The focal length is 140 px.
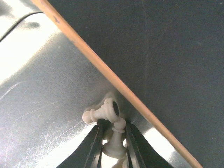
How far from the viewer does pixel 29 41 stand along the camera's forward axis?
0.089 m

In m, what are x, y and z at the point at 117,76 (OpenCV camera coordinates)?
(0.005, -0.005, 0.094)

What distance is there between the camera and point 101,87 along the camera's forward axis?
9.4 cm

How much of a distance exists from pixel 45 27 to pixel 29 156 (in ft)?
0.301

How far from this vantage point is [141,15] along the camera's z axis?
9.2cm

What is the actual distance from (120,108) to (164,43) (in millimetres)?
55

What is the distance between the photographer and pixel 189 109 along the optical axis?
10.0 cm

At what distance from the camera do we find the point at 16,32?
0.285 feet

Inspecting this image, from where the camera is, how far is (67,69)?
0.092 m

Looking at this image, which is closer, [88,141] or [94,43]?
[88,141]

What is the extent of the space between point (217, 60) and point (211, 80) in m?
0.015

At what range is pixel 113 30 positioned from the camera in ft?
0.304

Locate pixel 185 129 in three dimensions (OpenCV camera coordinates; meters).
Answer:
(0.056, 0.034, 0.101)

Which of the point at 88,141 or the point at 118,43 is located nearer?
the point at 88,141

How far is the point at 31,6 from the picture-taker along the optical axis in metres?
0.086

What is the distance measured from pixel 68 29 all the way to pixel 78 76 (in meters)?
0.032
